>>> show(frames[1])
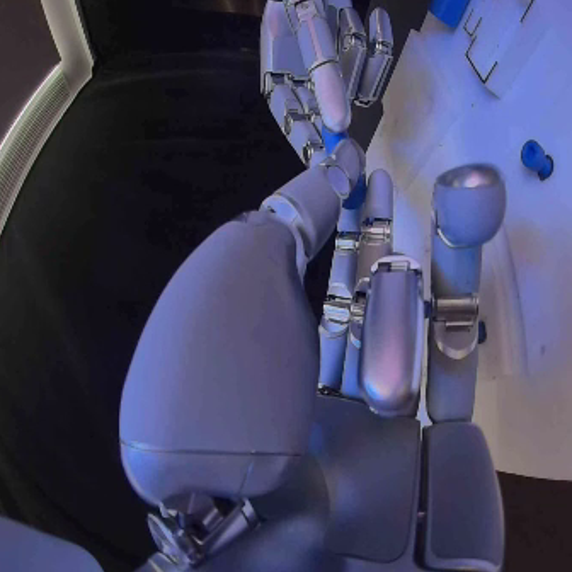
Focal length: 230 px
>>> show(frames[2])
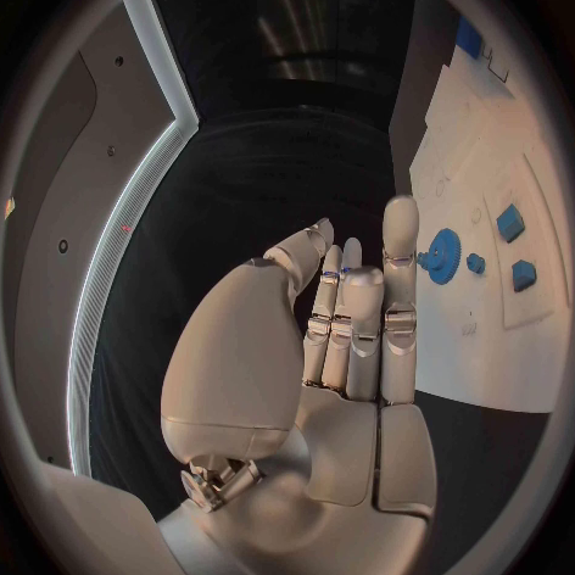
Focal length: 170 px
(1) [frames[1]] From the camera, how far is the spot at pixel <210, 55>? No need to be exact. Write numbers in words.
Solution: Eighty-nine centimetres
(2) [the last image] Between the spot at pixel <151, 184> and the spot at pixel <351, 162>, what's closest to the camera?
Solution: The spot at pixel <351, 162>
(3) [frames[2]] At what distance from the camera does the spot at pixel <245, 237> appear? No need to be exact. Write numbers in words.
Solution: Seventy-four centimetres
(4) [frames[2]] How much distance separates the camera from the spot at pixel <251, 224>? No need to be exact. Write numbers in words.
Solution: Seventy-four centimetres
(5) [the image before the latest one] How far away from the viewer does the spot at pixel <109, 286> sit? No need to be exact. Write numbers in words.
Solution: Sixty-eight centimetres
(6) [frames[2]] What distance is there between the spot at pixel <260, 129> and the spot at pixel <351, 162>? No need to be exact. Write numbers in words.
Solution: Sixty-four centimetres
